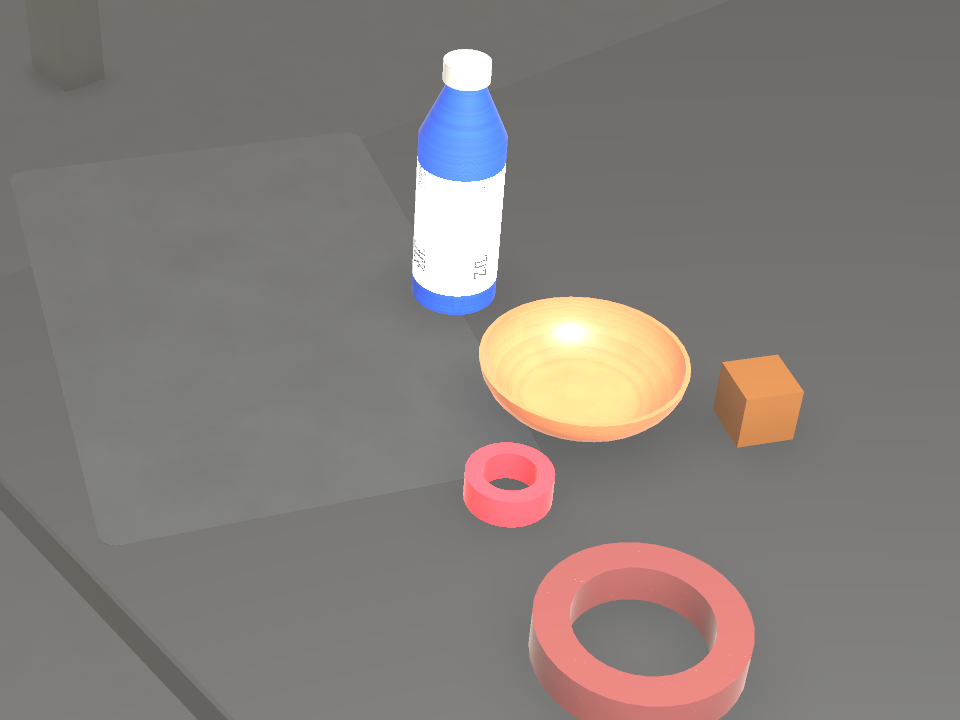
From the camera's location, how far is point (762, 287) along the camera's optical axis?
3.705ft

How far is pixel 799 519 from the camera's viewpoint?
3.093 ft

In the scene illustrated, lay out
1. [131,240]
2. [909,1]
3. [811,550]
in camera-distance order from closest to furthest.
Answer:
[811,550]
[131,240]
[909,1]

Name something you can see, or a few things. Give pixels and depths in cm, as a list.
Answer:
- block (758, 400): 97.1 cm

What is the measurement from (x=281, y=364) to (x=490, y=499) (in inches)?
7.46

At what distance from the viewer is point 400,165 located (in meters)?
1.229

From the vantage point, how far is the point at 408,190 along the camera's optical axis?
1.201m

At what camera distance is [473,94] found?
1.000 meters

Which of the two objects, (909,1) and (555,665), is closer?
(555,665)

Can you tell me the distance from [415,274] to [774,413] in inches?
10.13

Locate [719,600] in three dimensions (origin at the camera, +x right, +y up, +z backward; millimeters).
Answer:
(125, -126, -853)

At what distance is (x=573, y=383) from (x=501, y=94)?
0.383 m

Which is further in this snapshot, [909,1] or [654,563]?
[909,1]

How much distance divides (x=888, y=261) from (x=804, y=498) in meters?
0.276

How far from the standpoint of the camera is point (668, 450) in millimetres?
984

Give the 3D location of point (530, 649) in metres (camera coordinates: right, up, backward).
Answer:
(0.026, -0.149, -0.843)

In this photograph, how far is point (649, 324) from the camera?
1031 mm

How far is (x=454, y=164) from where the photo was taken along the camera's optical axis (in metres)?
1.012
